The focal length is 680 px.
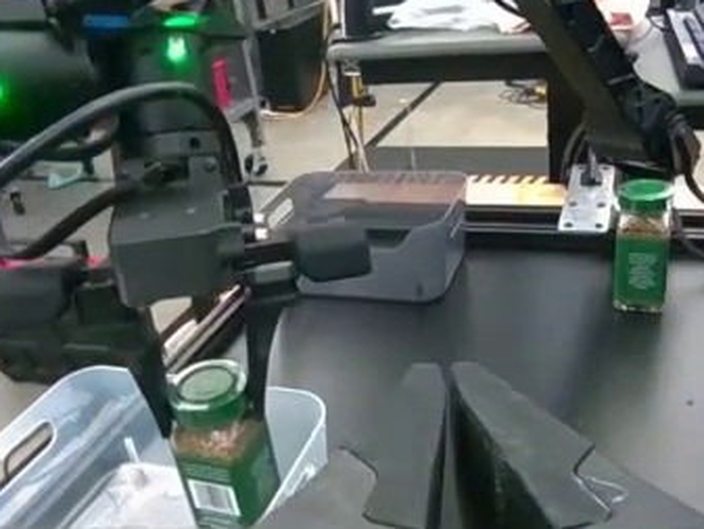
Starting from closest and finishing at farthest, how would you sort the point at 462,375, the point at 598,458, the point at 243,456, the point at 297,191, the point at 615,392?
the point at 598,458 → the point at 462,375 → the point at 243,456 → the point at 615,392 → the point at 297,191

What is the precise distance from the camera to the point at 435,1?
117.6 cm

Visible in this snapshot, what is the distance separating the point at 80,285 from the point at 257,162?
11.400ft

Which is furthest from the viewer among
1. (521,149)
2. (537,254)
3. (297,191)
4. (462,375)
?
(521,149)

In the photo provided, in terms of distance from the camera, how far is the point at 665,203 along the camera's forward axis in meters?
0.529

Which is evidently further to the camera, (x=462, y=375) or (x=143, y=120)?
(x=143, y=120)

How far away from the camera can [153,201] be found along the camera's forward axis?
0.310 metres

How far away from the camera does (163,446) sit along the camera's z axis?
1.612 feet

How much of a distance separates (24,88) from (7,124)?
0.017 m

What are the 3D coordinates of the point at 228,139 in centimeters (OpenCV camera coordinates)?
(-6.1, -6.2, 34.0)

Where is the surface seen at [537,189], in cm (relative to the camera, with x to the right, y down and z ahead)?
(22.6, -9.1, 81.0)

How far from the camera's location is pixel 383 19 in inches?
45.71

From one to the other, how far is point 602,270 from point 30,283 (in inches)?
19.81

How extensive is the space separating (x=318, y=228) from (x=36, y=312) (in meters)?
0.140

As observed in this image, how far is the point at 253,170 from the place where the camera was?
3709 mm

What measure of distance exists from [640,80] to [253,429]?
0.443 metres

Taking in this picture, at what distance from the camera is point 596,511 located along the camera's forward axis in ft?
0.195

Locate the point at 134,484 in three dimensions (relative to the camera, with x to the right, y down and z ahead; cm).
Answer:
(-15.2, 15.4, 47.9)

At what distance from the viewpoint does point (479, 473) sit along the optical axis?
3.19 inches

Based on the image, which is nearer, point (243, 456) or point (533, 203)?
point (243, 456)

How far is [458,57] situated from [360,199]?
41.7 cm

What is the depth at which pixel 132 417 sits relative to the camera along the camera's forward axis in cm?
48.4
